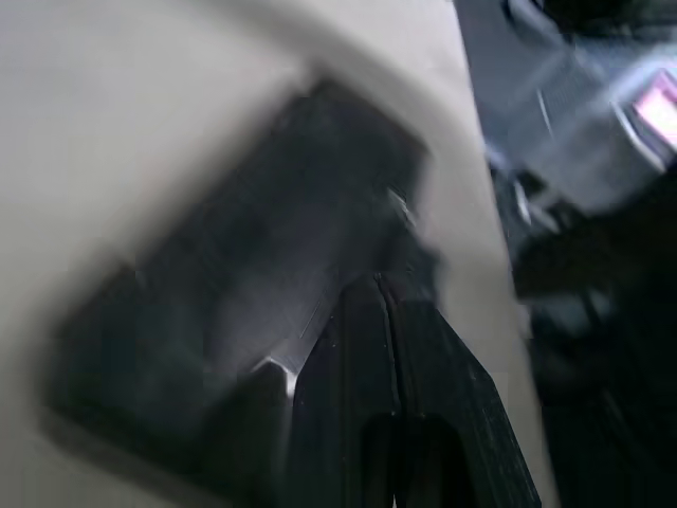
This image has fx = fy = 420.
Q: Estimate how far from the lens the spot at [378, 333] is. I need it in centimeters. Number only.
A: 6.6
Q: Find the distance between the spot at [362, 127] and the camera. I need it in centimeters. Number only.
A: 25.9
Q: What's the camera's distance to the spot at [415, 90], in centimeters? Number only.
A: 34.9
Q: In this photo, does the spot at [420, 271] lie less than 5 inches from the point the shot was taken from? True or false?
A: false
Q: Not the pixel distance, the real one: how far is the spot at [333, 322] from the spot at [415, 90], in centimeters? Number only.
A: 32.1
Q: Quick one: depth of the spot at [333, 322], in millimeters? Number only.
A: 72
